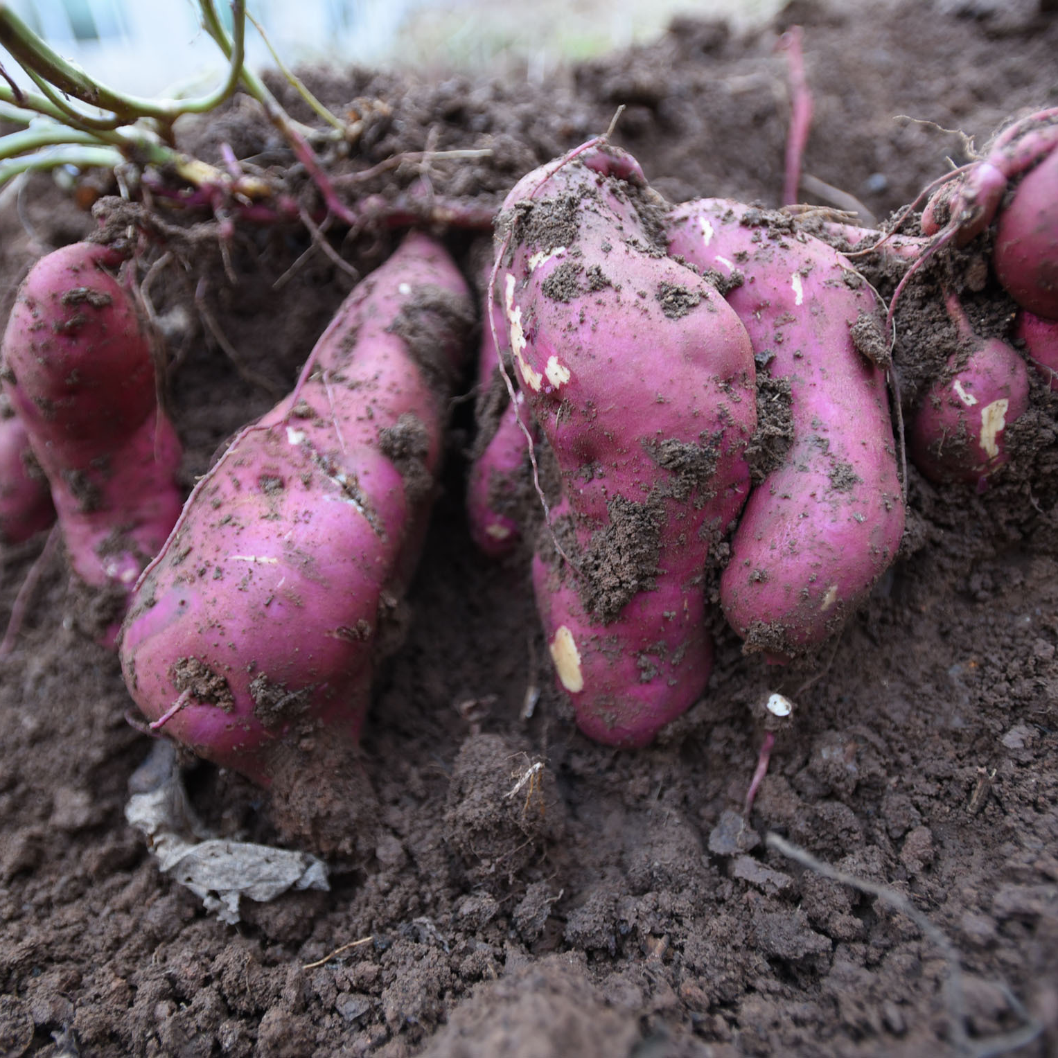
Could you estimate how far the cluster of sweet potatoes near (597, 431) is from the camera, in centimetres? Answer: roughly 23.2 centimetres
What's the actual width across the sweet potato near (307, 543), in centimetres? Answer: roughly 6.5 centimetres
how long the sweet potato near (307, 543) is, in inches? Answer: roughly 6.3 inches
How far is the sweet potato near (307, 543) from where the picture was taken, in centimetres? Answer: roughly 25.1 centimetres
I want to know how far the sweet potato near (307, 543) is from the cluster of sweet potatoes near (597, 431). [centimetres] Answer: roughly 8.5 centimetres
